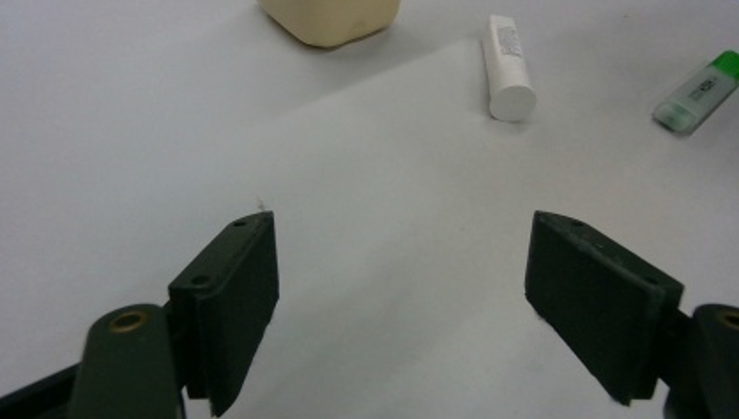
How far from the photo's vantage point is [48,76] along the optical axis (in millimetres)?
212

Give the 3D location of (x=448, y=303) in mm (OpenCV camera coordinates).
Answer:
(34, 41, 167)

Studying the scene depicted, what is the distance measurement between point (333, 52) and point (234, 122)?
0.090 metres

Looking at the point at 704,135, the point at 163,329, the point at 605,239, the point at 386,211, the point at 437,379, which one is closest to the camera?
the point at 163,329

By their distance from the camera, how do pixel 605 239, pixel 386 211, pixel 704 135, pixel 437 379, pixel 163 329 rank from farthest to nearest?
pixel 704 135
pixel 386 211
pixel 437 379
pixel 605 239
pixel 163 329

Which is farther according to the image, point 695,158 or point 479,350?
point 695,158

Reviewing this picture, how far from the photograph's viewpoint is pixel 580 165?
0.227 m

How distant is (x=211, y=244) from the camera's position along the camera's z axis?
0.083 meters

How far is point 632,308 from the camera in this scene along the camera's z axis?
0.227ft

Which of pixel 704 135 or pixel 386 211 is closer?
pixel 386 211

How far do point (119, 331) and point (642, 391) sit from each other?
94 mm

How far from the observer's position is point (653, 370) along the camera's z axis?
70 mm

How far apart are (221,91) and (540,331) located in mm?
209

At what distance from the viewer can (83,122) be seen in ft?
0.645

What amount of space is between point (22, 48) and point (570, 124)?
0.334 meters

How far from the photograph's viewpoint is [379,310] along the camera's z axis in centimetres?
16.1

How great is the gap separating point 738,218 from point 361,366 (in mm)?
234

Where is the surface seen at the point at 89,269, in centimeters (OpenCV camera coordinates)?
(-11.4, 2.4, 15.5)

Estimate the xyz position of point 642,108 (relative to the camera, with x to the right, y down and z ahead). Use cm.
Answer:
(19.3, -7.1, 26.8)

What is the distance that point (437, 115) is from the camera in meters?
0.235

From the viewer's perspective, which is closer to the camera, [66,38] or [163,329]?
[163,329]

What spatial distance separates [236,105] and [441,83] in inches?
5.14

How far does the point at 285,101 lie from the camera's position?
22.5 centimetres
